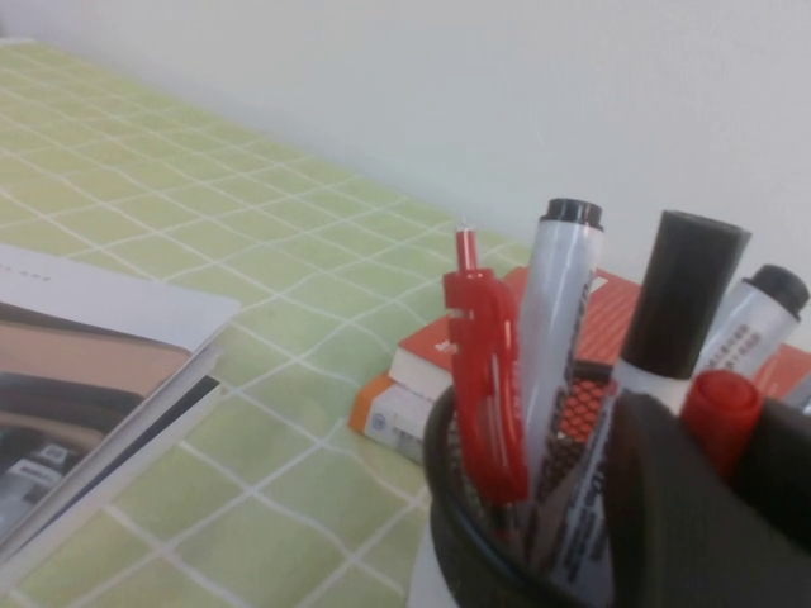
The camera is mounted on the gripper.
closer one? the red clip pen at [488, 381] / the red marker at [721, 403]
The red marker
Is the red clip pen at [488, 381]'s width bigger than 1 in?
No
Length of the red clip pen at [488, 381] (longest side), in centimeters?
Approximately 5.1 cm
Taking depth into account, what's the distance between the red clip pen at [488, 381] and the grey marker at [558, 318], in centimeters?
Approximately 2.6 cm
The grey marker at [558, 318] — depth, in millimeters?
Approximately 173 mm
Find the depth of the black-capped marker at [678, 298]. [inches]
Approximately 5.8 in
